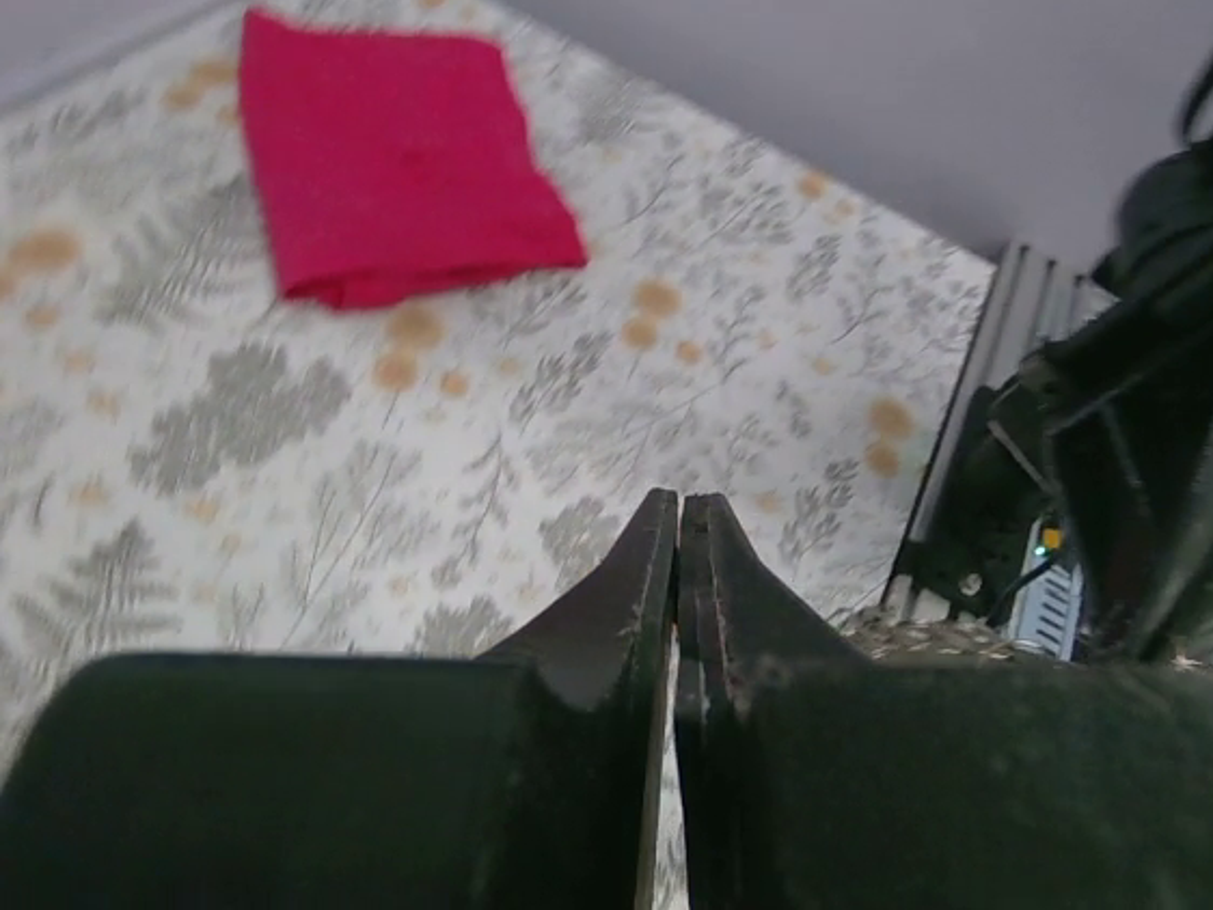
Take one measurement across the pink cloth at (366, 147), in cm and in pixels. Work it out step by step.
Real size ≈ 21.8 cm
Edge pixels: (253, 170), (522, 116)
Size in the image = √((522 − 253)² + (170 − 116)²) = 274 px
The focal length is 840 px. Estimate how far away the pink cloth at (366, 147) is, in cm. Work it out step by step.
Distance from the camera = focal length × real size / size in the image = 840 × 21.8 / 274 = 66.8 cm
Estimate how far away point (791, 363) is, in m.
0.654
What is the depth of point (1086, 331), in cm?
26.1
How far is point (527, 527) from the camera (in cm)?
51.9
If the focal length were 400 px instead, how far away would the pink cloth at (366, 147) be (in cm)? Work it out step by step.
Distance from the camera = focal length × real size / size in the image = 400 × 21.8 / 274 = 31.8 cm
